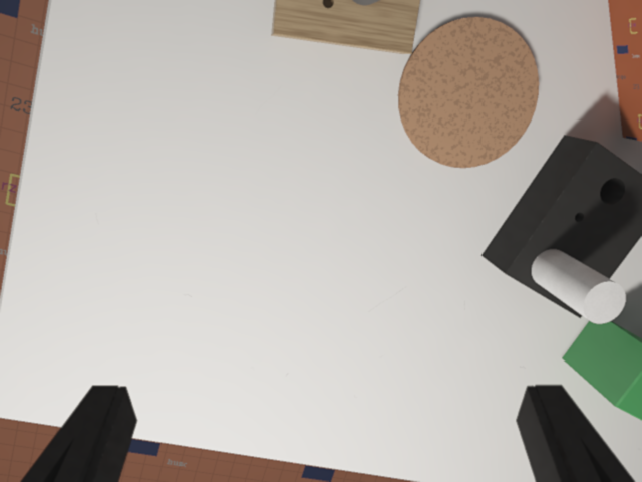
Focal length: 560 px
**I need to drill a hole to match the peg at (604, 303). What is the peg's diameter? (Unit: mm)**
26 millimeters

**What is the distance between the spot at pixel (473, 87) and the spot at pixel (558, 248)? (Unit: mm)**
121 millimeters

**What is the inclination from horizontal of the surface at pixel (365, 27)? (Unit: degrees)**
0°

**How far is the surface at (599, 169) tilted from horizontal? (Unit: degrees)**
0°

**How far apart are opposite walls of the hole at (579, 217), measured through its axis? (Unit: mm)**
7 millimeters

